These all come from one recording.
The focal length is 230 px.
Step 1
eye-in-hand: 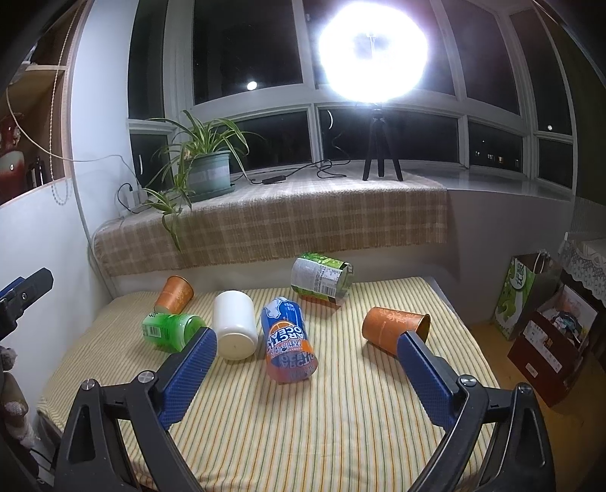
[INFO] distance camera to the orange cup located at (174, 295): 42.6 cm
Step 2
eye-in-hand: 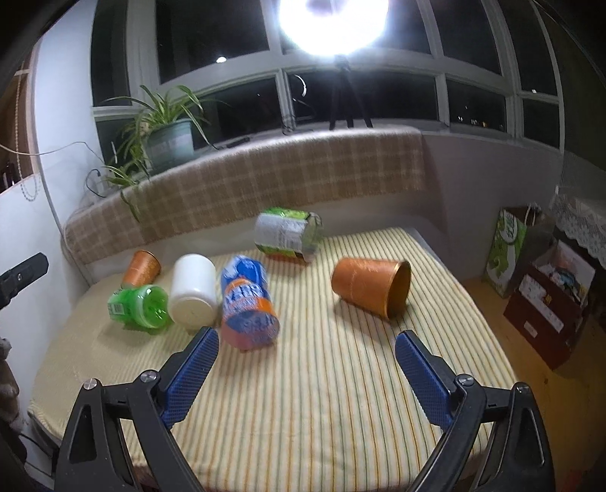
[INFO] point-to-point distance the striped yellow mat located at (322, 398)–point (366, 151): 40.1 cm
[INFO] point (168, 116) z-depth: 41.8 cm
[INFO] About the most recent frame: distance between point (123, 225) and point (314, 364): 50.2 cm
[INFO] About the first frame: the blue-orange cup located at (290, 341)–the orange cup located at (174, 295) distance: 29.3 cm
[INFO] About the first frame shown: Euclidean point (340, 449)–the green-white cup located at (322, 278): 27.3 cm
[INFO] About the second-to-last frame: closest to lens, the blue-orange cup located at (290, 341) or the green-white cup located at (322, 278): The blue-orange cup
